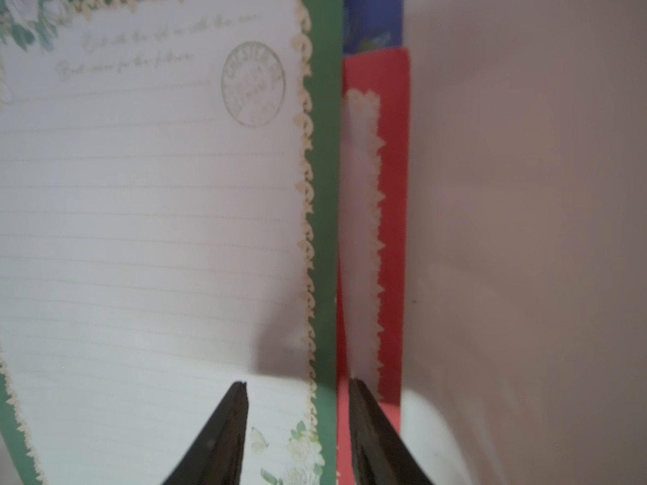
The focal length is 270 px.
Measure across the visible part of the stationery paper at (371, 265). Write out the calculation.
Actual size ≈ 2.1 cm
Opposite edges: (339, 265), (404, 266)
Size in the image = sqrt((404 - 339)^2 + (266 - 265)^2) = 65 px
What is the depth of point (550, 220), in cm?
7.5
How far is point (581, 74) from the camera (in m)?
0.065
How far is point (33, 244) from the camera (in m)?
0.114
